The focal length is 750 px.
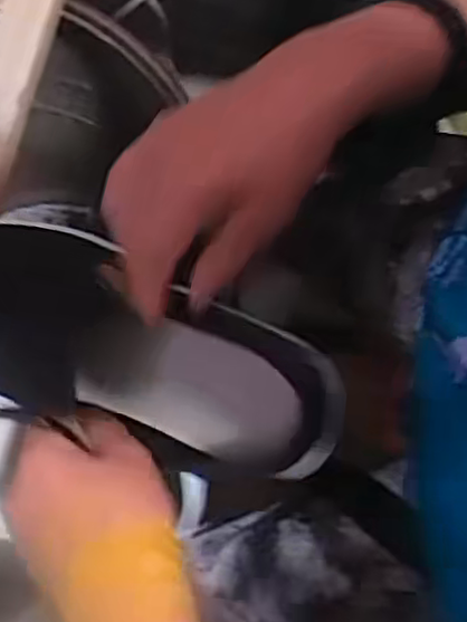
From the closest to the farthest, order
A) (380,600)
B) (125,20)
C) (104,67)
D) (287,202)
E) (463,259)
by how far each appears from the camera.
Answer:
1. (287,202)
2. (463,259)
3. (380,600)
4. (104,67)
5. (125,20)

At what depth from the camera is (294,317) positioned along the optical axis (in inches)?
23.74

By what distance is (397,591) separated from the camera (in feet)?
1.683

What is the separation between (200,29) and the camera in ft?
3.621

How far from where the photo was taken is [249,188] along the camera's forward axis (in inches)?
12.70

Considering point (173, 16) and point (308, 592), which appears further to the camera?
point (173, 16)

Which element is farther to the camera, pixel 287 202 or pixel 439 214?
pixel 439 214

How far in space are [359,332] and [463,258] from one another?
22.4cm

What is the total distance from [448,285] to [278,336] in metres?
0.091

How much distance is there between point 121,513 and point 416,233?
1.087 ft

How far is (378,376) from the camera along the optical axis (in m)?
0.599

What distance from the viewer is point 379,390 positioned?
60.2 cm

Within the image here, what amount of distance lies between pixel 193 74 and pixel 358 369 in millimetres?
758

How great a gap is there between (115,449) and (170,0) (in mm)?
847

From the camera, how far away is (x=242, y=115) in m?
0.326

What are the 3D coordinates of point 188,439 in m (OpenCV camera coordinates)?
(-0.024, 0.067, 0.413)

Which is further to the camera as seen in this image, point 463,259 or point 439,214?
point 439,214

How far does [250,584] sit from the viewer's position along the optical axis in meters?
0.562

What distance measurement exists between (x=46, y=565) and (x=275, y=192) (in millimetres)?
184

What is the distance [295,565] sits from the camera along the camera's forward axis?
553 millimetres

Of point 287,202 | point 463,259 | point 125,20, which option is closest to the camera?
point 287,202

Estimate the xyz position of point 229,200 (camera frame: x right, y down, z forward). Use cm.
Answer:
(-0.2, -4.8, 32.2)

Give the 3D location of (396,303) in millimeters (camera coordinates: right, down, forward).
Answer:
(125, -8, 593)
